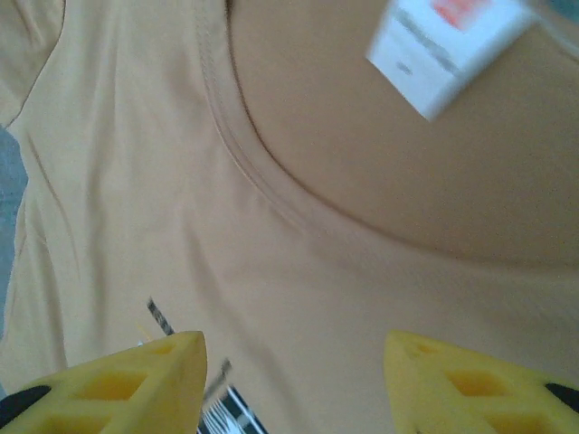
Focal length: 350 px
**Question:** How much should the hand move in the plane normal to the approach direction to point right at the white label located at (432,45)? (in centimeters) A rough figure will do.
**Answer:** 4 centimeters to the right / 7 centimeters up

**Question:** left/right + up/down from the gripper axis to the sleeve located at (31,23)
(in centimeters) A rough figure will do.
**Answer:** 17 centimeters to the left / 8 centimeters up

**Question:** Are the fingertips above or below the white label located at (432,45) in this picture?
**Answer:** below

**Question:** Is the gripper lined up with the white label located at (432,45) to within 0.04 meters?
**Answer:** no

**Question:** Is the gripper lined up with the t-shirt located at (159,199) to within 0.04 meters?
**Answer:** no

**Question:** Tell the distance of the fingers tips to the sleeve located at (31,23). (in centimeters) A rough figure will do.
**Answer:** 27 centimeters

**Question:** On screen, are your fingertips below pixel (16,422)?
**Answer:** no

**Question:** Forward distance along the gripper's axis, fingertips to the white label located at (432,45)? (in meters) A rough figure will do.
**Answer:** 0.04 meters

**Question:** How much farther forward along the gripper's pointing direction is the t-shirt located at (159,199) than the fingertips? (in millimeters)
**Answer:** 99 millimeters

